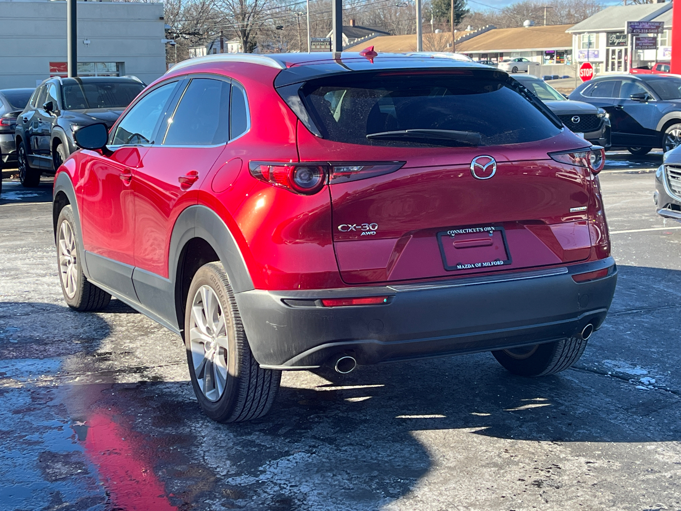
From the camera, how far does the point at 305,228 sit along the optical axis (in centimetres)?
354

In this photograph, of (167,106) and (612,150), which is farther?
(612,150)

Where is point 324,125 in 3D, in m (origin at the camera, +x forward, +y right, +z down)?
(3.70, -0.07, -0.56)

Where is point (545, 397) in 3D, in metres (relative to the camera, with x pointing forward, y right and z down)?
(4.51, 1.08, 0.75)

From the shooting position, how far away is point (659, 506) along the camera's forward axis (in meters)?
3.29

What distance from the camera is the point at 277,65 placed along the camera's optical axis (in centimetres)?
412

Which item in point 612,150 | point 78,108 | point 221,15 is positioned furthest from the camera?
point 221,15

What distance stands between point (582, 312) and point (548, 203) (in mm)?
531

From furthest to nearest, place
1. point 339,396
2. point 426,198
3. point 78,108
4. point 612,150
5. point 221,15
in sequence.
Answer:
point 221,15 > point 612,150 > point 78,108 > point 339,396 > point 426,198

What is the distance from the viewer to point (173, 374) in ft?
16.3

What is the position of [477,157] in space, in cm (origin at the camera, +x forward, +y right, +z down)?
(376, 60, -43)

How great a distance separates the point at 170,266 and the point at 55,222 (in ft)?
8.63

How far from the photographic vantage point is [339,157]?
3.57m

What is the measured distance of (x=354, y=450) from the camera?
3.84 meters

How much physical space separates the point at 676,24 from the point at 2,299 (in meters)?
31.6

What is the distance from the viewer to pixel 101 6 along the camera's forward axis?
38.2m

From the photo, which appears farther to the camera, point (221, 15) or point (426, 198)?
point (221, 15)

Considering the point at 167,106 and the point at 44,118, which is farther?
the point at 44,118

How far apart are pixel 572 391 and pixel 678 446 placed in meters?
0.80

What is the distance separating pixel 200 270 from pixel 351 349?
97cm

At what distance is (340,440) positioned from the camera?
3.96 m

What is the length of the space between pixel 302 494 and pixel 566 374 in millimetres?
2104

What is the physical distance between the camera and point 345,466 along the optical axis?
367cm
